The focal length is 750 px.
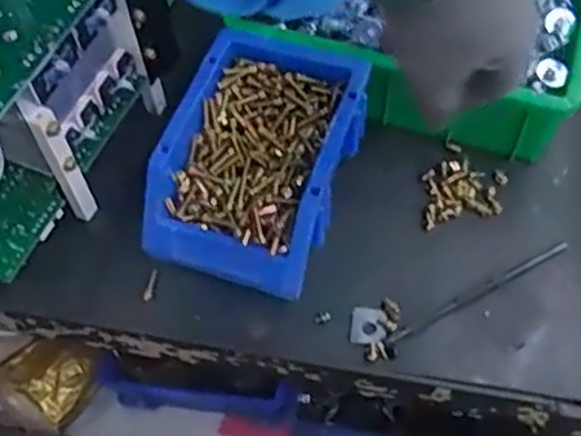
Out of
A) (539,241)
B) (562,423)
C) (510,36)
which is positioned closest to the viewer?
(510,36)

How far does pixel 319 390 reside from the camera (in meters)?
0.805

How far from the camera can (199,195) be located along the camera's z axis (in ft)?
1.538

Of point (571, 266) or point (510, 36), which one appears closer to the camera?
point (510, 36)

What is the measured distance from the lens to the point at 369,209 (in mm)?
515

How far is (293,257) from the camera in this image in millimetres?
449

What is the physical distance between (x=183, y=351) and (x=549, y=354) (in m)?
0.224

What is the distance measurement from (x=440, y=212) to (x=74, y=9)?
261 mm

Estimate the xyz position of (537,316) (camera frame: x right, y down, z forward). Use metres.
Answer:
(0.154, 0.061, 0.467)

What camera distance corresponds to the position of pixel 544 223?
49.9 cm

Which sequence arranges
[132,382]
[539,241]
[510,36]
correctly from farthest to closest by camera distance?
[132,382]
[539,241]
[510,36]

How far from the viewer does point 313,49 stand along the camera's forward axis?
0.500 m

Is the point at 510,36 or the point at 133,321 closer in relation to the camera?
the point at 510,36

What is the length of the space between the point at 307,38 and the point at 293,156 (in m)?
0.087

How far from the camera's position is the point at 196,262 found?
1.535ft

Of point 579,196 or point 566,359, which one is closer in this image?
point 566,359

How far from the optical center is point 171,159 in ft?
1.509

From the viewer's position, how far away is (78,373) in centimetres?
79.5

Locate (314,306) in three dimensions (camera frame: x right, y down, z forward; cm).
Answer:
(1.5, 5.6, 47.3)

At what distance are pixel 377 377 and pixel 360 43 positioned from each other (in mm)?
215

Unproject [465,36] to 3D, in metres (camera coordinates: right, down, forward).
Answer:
(0.075, -0.078, 0.326)

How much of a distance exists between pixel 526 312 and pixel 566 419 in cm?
6.9

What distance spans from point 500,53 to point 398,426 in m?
0.516
